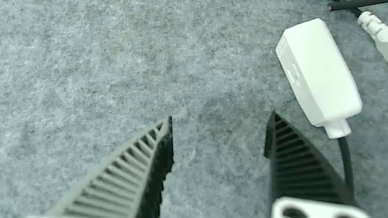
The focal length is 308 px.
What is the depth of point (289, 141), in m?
0.108
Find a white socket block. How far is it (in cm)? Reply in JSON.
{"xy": [319, 77], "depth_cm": 14.4}
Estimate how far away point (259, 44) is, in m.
0.181
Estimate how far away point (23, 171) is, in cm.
16.8
